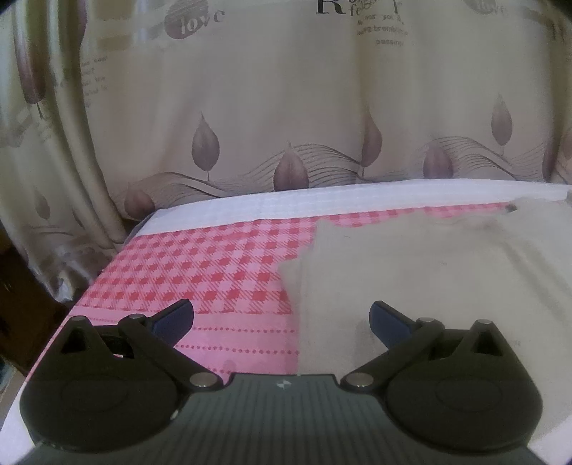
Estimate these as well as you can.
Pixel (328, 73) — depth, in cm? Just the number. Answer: 32
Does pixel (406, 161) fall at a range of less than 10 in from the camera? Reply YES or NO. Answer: NO.
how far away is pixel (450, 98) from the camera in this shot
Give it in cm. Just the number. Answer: 31
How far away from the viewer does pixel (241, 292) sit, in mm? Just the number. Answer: 248
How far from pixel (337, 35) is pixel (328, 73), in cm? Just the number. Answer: 6
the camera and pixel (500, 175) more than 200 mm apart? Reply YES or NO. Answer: YES.
